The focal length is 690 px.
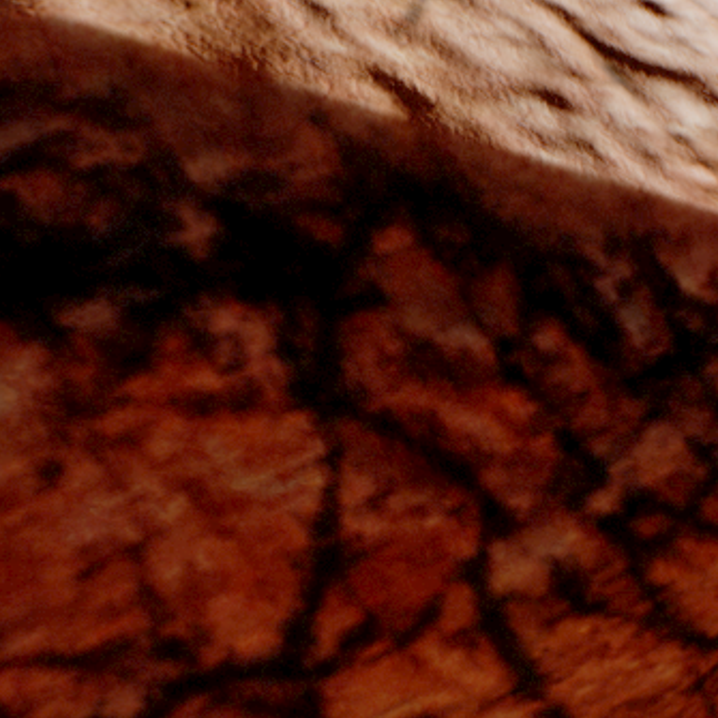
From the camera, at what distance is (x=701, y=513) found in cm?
294

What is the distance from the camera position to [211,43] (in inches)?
110

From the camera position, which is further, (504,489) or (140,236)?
(504,489)

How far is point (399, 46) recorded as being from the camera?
313 cm

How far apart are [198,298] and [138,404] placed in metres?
0.45

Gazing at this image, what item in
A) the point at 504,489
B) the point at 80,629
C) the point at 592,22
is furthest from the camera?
the point at 592,22

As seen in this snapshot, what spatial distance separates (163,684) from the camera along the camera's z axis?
8.72ft

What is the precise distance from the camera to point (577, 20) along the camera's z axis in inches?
147

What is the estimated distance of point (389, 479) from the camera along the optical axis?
281 centimetres

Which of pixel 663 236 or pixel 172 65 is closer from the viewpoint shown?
pixel 172 65

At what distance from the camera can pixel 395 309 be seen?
112 inches

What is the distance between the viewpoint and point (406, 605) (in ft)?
9.18

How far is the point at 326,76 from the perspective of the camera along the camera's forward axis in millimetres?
2874

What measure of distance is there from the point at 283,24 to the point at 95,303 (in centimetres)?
136

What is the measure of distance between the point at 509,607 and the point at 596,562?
45cm

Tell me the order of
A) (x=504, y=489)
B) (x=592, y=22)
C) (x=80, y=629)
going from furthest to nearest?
(x=592, y=22), (x=504, y=489), (x=80, y=629)

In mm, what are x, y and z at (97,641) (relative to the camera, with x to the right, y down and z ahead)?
(-950, 1060, 2638)

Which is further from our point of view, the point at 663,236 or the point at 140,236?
the point at 663,236

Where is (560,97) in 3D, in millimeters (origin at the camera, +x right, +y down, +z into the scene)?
(970, -1228, 3255)

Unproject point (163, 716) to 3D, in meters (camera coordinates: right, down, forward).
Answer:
(-0.73, 1.38, 2.65)

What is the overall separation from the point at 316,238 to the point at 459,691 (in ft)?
6.50

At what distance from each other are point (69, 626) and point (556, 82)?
10.3 feet

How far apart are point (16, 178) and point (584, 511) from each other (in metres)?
2.53
